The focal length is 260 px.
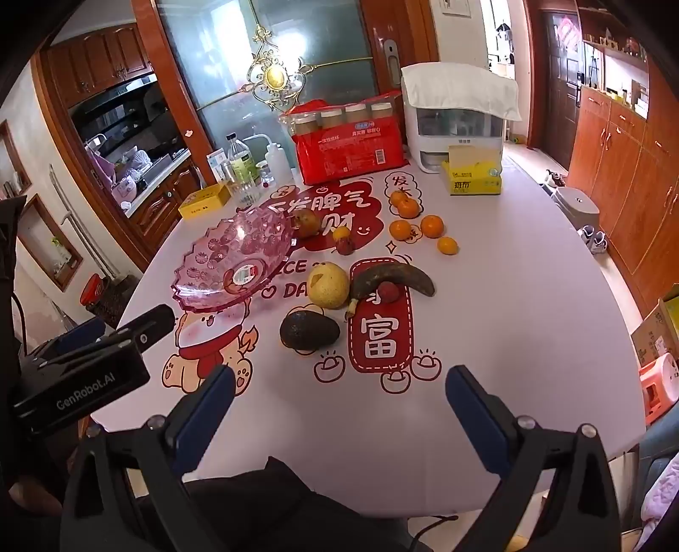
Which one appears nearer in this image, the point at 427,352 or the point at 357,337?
the point at 427,352

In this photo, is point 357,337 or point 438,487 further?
point 357,337

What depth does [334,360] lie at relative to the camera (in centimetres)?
35.7

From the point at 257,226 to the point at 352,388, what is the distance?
0.398 metres

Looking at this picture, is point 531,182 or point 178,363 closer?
point 178,363

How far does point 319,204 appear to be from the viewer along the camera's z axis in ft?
2.014

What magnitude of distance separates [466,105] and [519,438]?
630mm

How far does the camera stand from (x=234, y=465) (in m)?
0.280

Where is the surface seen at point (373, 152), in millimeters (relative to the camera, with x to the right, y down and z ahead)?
(88, -372, 614)

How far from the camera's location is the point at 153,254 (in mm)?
1278

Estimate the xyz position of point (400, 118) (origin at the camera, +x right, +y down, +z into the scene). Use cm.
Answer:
(17.0, -49.0, 59.9)

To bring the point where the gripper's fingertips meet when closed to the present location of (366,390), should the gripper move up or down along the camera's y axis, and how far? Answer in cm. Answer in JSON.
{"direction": "down", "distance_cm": 9.1}

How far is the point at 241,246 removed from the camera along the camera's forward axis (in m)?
0.546

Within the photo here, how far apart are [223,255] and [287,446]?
1.385 ft

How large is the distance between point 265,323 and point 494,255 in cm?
42.2

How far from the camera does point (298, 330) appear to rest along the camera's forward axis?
34.7 cm

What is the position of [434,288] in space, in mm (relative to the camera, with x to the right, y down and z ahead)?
(150, -6, 395)

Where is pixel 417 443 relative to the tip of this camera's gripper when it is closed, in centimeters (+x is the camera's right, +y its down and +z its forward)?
(9.2, 14.6, 13.5)

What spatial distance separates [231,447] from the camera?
0.297 metres

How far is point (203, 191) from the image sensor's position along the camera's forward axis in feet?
2.509

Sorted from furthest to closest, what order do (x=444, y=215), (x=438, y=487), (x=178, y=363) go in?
(x=444, y=215) > (x=178, y=363) > (x=438, y=487)

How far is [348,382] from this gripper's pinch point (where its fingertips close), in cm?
22.1

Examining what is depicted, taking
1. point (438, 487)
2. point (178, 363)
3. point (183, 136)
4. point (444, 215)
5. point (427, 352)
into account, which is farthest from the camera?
point (183, 136)

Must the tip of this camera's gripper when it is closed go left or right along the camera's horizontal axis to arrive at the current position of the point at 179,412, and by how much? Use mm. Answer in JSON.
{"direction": "left", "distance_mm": 59}

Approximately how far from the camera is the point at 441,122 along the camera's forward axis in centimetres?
48.9

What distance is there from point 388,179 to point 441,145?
0.554 ft

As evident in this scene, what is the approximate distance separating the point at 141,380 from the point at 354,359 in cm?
29.0
